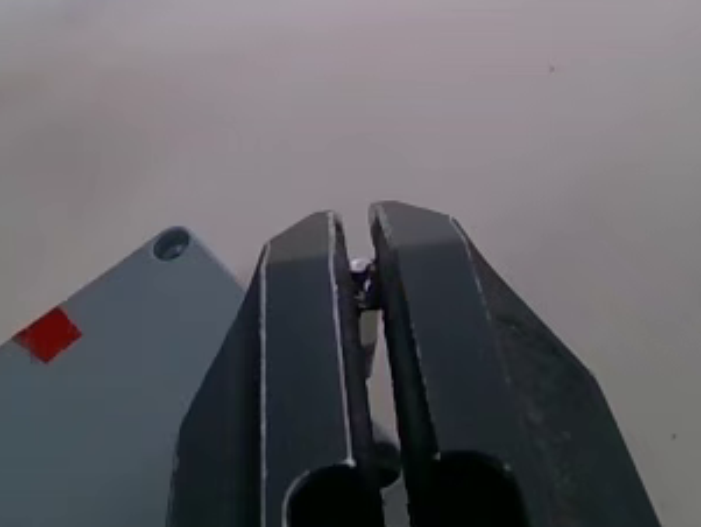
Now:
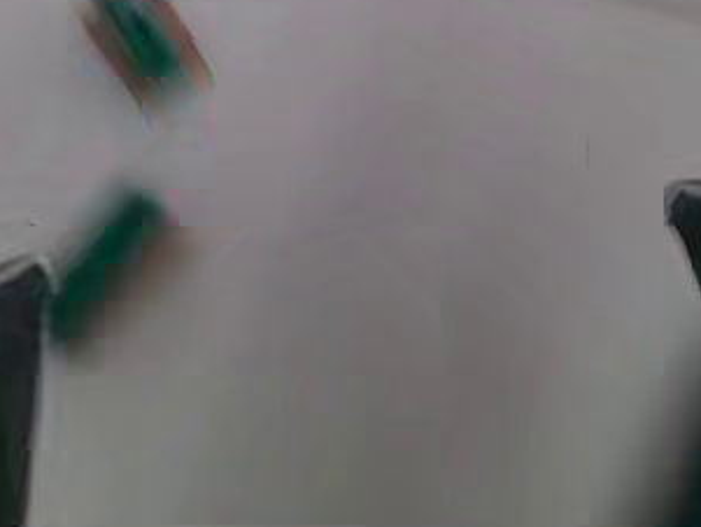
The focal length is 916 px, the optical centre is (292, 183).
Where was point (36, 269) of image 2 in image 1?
on the gripper
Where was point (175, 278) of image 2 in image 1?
out of view
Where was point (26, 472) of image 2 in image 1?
on the gripper
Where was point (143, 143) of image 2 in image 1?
out of view
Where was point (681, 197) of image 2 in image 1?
on the gripper
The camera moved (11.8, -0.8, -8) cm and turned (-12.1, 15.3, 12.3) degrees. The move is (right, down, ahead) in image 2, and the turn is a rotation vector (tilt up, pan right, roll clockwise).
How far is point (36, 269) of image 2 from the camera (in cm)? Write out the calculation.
Same point in image 1: it moves with the camera, so can't triangulate
Depth ~ 10.3 cm
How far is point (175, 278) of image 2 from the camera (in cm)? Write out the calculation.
Same point in image 1: out of view, so can't triangulate
Depth ~ 24.3 cm
